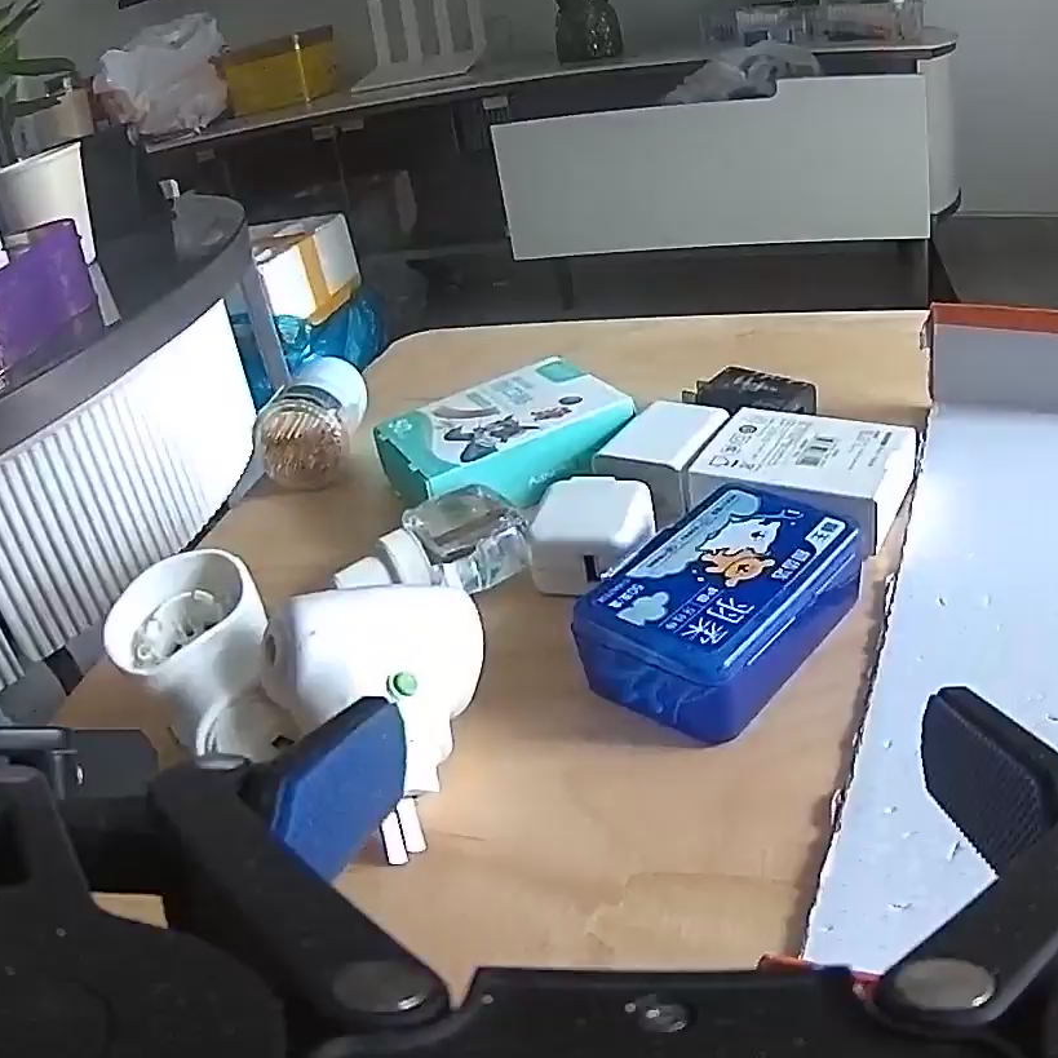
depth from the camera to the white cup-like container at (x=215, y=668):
25.2 centimeters
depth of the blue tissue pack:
27.2 centimeters
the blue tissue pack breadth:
5.9 centimeters
